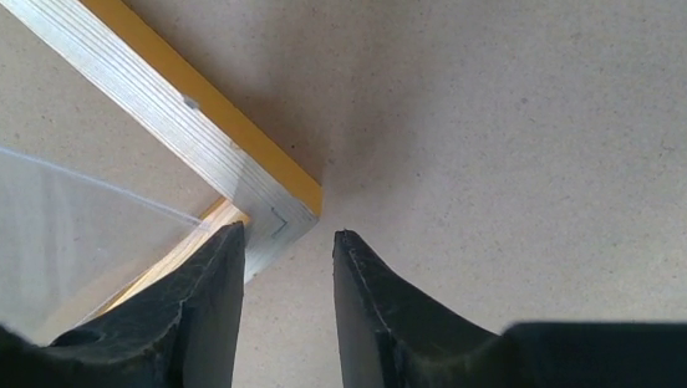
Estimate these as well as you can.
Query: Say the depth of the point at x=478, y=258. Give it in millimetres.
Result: Roughly 184 mm from the viewpoint.
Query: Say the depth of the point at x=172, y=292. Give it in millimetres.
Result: I'd estimate 93 mm.
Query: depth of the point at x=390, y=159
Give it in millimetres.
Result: 166 mm from the camera.
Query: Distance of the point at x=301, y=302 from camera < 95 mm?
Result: no
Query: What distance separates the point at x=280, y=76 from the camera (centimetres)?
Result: Looks like 15.3 cm.
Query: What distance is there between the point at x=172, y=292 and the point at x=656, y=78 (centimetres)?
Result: Around 14.1 cm, point to point.
